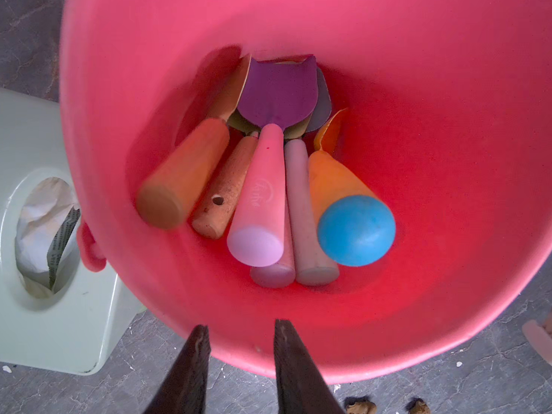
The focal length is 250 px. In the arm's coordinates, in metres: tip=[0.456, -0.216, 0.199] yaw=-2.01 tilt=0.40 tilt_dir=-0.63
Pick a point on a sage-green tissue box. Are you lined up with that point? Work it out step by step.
Sage-green tissue box: at (0, 235)
Going straight down, the gripper lands at: (240, 325)
Gap right in the image: about -0.153 m
Gap up in the image: about 0.022 m
Image right, in the arm's axes = (cos(yaw), sin(yaw)) = (cos(-2.01), sin(-2.01)) = (-0.425, -0.905)
Image up, in the arm's axes = (-sin(yaw), cos(yaw)) = (0.905, -0.425)
Move = gap right * image right + gap up * image up = -0.153 * (-0.425, -0.905) + 0.022 * (0.905, -0.425) = (0.085, 0.129) m
New position = tip + move = (0.456, -0.216) + (0.085, 0.129) = (0.541, -0.087) m
Distance to move = sqrt(0.085^2 + 0.129^2) = 0.154 m
Lined up (within 0.02 m)? 0.154 >= 0.02, so no
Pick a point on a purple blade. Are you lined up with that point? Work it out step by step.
Purple blade: at (278, 95)
Going straight down, the gripper lands at: (240, 325)
Gap right in the image: about 0.032 m
Gap up in the image: about 0.109 m
Image right, in the arm's axes = (cos(yaw), sin(yaw)) = (cos(-2.01), sin(-2.01)) = (-0.425, -0.905)
Image up, in the arm's axes = (-sin(yaw), cos(yaw)) = (0.905, -0.425)
Move = gap right * image right + gap up * image up = 0.032 * (-0.425, -0.905) + 0.109 * (0.905, -0.425) = (0.085, -0.075) m
New position = tip + move = (0.456, -0.216) + (0.085, -0.075) = (0.541, -0.291) m
Distance to move = sqrt(0.085^2 + (-0.075)^2) = 0.113 m
Lined up (within 0.02 m)? 0.113 >= 0.02, so no
